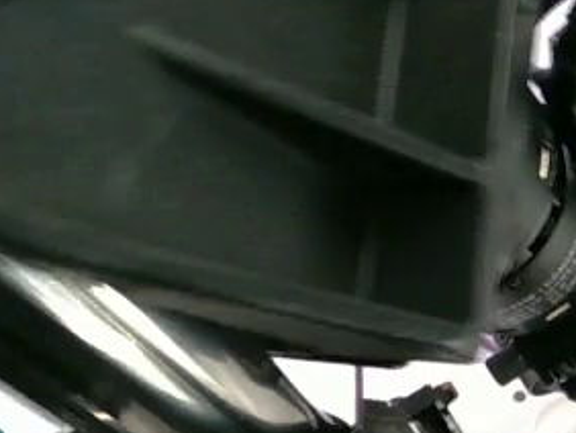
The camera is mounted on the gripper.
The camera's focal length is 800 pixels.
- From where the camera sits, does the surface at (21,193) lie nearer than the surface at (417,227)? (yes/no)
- yes
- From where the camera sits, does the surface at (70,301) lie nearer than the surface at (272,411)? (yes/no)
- yes
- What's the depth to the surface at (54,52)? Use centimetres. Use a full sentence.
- From where the picture was taken, the surface at (54,52) is about 7.1 cm away.
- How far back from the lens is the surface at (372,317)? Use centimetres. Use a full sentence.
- The z-distance from the camera to the surface at (372,317) is 9.0 cm.
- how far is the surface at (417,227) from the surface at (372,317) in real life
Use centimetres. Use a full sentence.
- The distance separating the surface at (372,317) and the surface at (417,227) is roughly 1.7 cm.
